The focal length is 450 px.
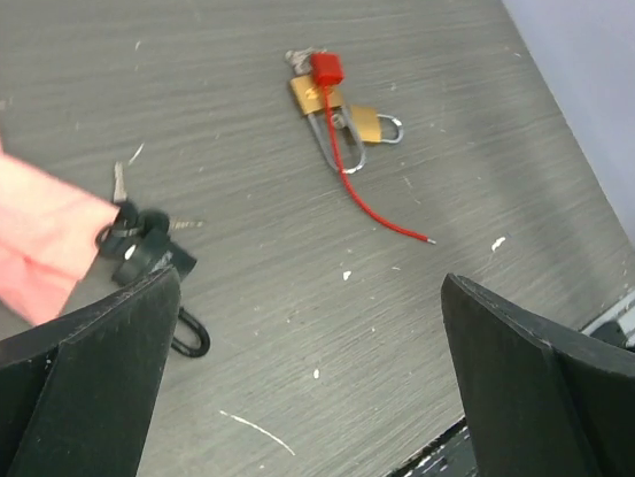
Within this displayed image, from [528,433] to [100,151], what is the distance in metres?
0.419

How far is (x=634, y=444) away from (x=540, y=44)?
2.907ft

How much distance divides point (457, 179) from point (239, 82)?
30.5 cm

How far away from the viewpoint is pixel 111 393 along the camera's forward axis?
0.100 m

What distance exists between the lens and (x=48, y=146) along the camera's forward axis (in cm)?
39.3

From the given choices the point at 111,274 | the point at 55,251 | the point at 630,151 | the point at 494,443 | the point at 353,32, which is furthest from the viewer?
the point at 630,151

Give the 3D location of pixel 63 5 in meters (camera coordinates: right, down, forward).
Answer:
(-0.252, -0.231, 0.436)

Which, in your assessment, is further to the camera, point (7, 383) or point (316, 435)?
point (316, 435)

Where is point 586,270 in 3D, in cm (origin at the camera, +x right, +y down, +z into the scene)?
(39.0, 4.7, 65.1)

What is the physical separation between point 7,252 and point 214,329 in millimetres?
173

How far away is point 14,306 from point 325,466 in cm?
29.2

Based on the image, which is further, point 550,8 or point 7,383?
point 550,8

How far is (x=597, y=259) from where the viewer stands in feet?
2.200

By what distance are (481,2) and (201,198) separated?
610mm

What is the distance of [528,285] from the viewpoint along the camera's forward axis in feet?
1.944

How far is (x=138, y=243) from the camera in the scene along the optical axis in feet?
1.247

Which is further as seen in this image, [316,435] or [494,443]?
[316,435]

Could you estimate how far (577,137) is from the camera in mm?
757

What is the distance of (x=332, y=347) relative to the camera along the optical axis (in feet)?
1.482

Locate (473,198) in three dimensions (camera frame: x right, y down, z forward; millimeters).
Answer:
(207, -53, 597)

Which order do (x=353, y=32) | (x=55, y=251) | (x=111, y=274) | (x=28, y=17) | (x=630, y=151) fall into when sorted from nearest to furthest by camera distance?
(x=55, y=251) < (x=111, y=274) < (x=28, y=17) < (x=353, y=32) < (x=630, y=151)

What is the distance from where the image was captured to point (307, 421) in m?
0.420

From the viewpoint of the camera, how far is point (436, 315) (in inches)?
20.31
